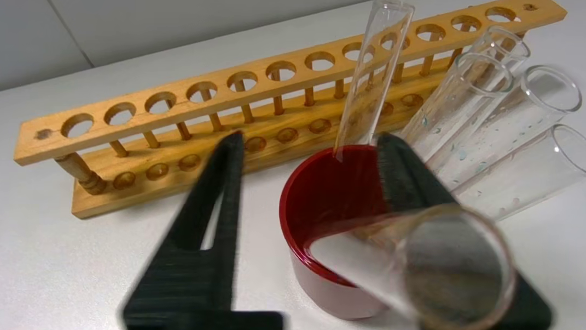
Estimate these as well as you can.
What's the range from the camera to the wooden rack near (263, 95)?
Answer:
Around 244mm.
how far between the red cup near (326, 215) and the wooden rack near (263, 95)
Answer:
Around 92mm.
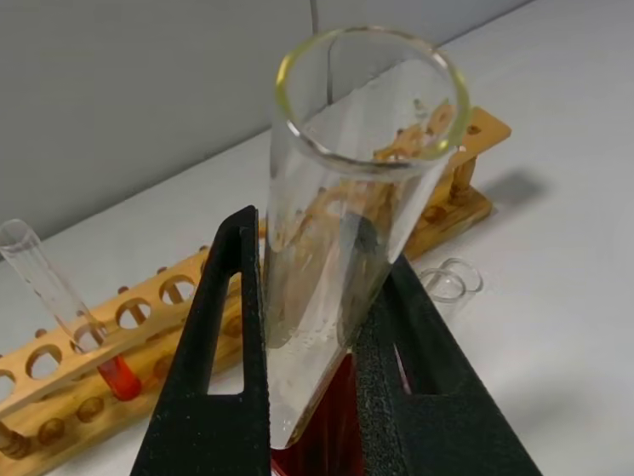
What's the range from the camera to the wooden rack near (53, 383)?
Answer:
Around 298mm.
how far between point (448, 54) and the wooden rack near (53, 383)
Answer:
Around 517mm.
